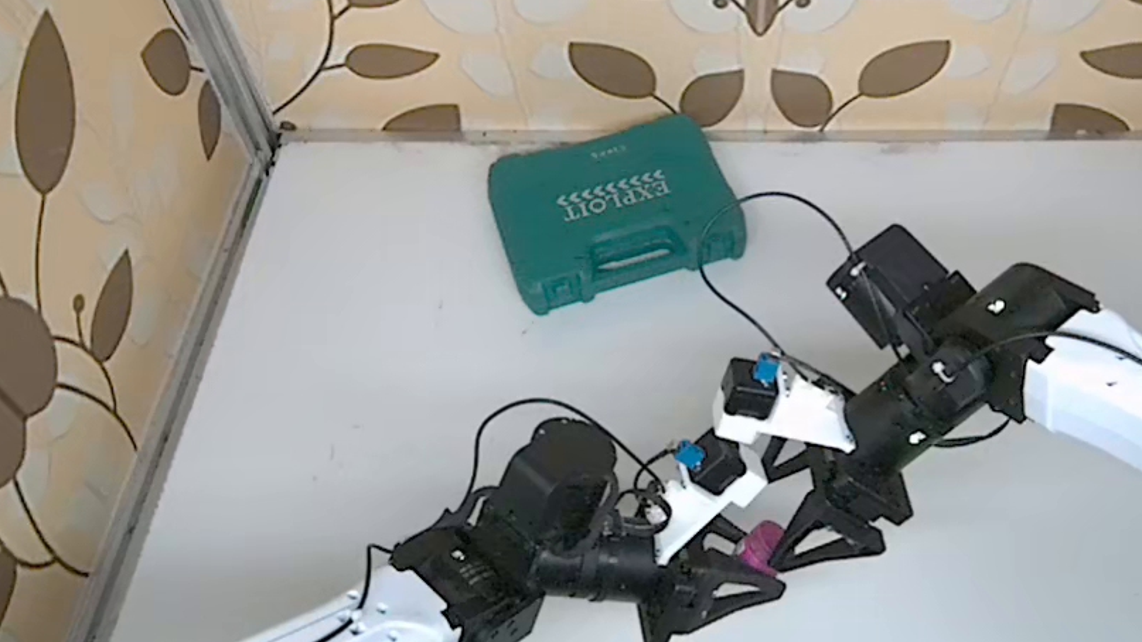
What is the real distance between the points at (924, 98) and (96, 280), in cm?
88.6
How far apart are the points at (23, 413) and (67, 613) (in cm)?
20.2
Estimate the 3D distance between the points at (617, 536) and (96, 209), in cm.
60.0
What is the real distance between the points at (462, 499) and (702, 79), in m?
0.661
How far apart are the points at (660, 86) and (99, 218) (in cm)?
59.2
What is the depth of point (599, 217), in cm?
109.3
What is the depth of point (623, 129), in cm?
120.9
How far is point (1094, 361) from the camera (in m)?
0.552
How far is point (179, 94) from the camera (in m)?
1.121
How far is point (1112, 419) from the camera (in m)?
0.537
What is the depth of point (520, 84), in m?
1.219
